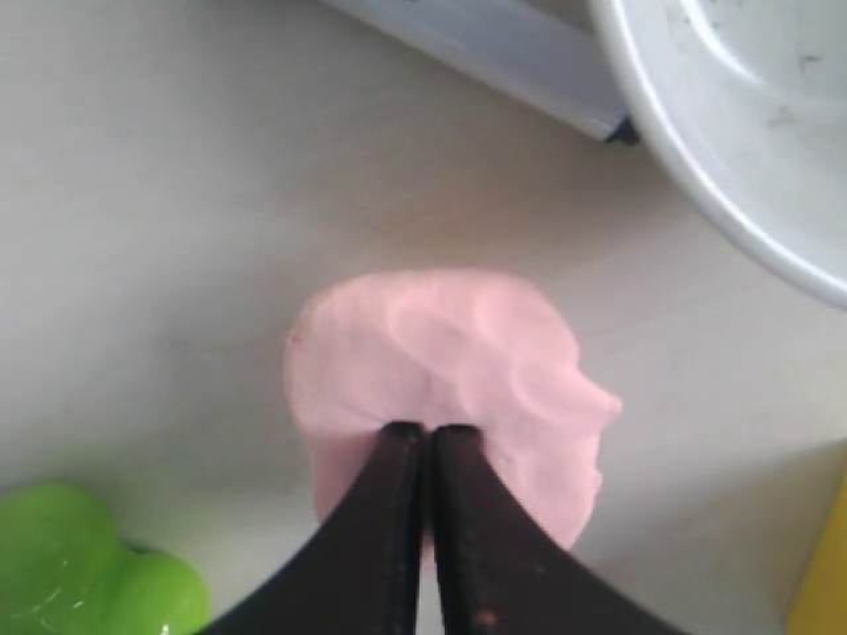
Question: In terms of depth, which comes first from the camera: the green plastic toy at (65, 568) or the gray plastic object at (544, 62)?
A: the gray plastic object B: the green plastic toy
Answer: A

